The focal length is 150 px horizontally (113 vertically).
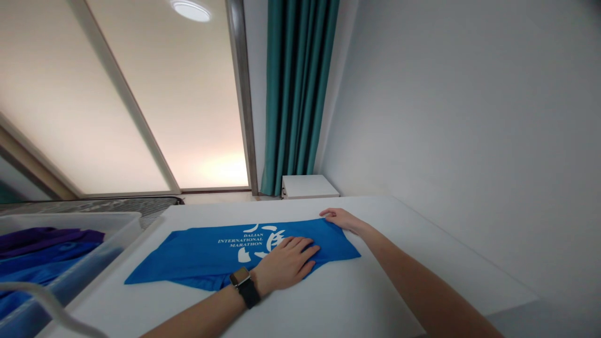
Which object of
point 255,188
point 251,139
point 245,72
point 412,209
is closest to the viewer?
point 412,209

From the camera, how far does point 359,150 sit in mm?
927

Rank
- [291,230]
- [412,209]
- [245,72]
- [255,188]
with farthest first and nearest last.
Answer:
1. [255,188]
2. [245,72]
3. [412,209]
4. [291,230]

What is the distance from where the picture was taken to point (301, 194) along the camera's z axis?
122.7 cm

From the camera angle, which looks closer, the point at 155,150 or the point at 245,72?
the point at 245,72

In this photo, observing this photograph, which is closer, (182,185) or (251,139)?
(251,139)

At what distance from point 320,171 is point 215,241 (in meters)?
1.33

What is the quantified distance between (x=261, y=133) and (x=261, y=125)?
8.1 centimetres

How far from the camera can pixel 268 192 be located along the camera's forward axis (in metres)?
1.63

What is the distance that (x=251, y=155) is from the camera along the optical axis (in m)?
1.44

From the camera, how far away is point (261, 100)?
107.4 cm

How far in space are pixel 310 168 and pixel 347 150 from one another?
50.3 centimetres

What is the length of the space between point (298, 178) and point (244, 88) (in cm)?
104.4

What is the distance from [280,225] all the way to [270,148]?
3.188 ft

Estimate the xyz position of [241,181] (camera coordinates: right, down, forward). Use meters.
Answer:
(-0.725, 0.166, 1.821)

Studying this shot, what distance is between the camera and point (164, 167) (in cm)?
153.9

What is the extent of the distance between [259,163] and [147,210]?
87.0 cm

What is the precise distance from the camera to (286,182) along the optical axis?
1.40m

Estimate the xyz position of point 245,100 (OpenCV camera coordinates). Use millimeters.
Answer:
(-414, -714, 1114)

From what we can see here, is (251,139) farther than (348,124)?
Yes

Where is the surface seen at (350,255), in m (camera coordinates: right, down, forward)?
(0.129, 0.284, 0.375)

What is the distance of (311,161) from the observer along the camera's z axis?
141.4 cm

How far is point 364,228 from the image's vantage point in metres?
0.36
